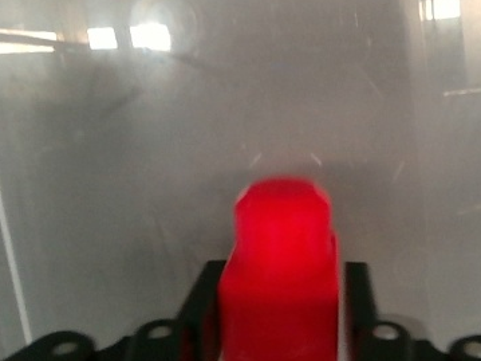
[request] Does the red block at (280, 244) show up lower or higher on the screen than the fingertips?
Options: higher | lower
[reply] higher
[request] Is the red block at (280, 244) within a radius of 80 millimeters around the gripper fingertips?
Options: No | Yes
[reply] Yes
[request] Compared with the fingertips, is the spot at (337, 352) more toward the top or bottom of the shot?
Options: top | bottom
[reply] bottom
